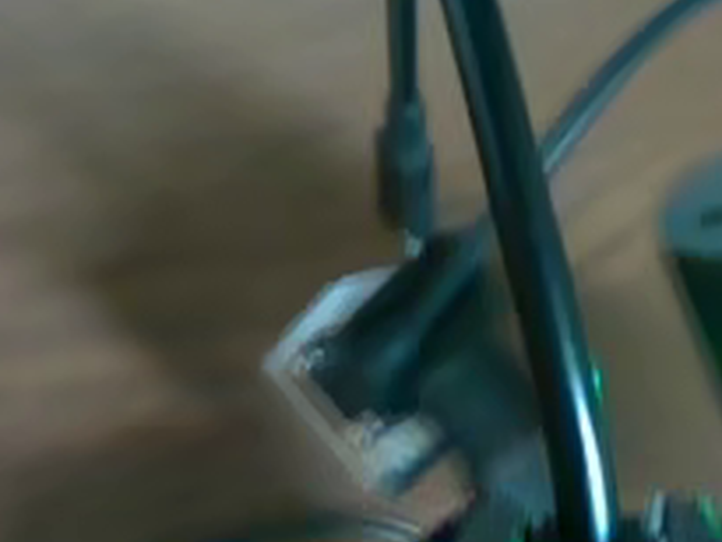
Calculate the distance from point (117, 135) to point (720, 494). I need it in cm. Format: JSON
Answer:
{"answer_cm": 29.7}
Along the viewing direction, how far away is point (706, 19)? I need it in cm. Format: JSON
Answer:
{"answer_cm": 68.8}
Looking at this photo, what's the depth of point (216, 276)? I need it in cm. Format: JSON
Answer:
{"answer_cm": 41.3}
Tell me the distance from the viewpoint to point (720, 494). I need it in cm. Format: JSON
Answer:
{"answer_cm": 50.4}
